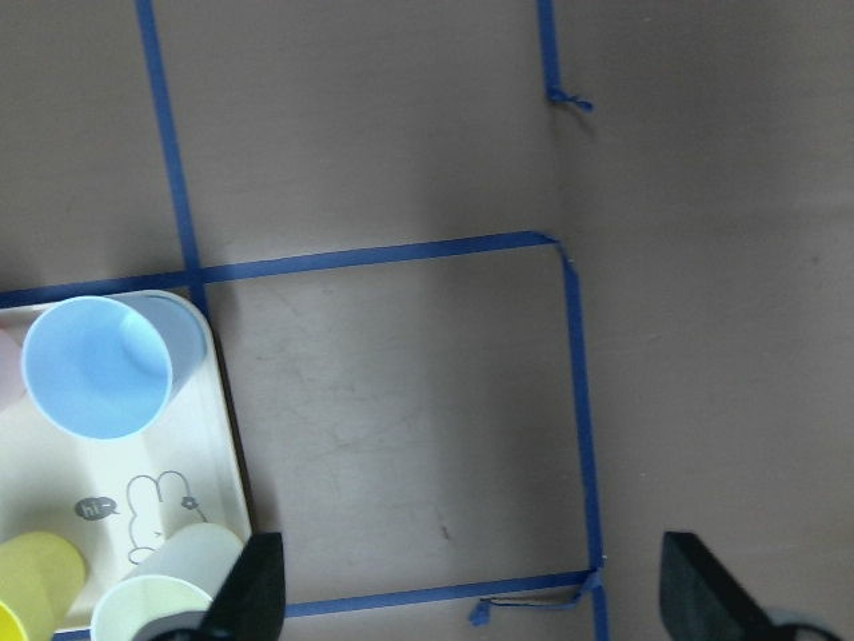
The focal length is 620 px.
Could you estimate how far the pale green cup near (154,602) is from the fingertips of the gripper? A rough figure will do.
33 centimetres.
